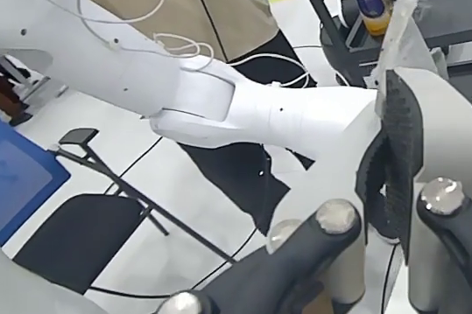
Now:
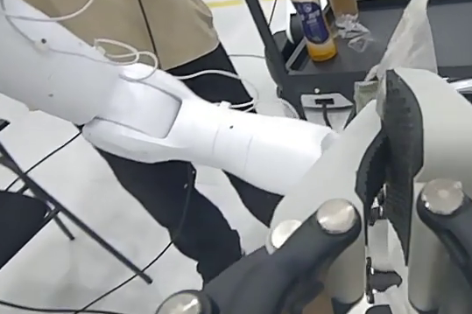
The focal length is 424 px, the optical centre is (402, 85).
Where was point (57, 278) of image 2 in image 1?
[158, 270]
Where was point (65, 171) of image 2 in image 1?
[154, 172]
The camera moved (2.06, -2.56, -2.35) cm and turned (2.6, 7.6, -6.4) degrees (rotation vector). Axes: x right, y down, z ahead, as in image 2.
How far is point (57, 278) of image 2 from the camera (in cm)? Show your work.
Match in image 1: (158, 270)
Lens distortion: too large to triangulate
Estimated depth ≈ 135.0 cm
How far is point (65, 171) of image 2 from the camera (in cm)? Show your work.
Match in image 1: (154, 172)
Lens distortion: too large to triangulate
Estimated depth ≈ 173.4 cm
